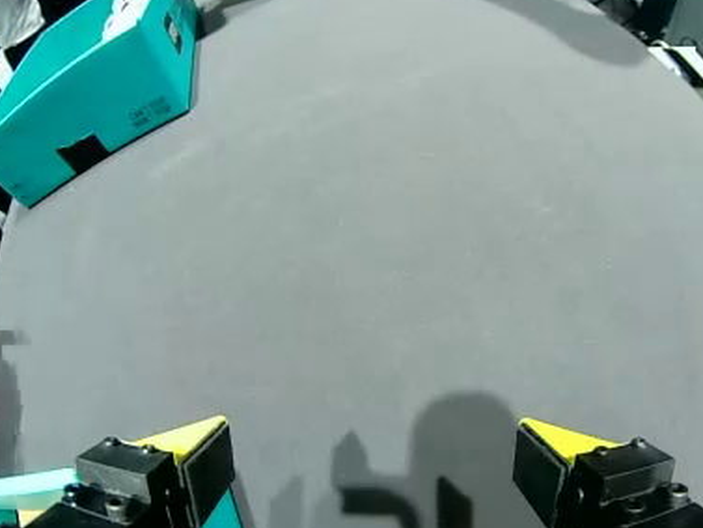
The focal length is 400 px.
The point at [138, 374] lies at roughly 0.285 metres from the camera.
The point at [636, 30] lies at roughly 1.459 metres from the camera.
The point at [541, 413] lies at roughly 0.221 metres from the camera.
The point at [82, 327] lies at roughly 0.317 metres from the camera.
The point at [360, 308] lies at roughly 0.277 metres from the camera.
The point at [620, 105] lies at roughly 0.330 metres from the camera.
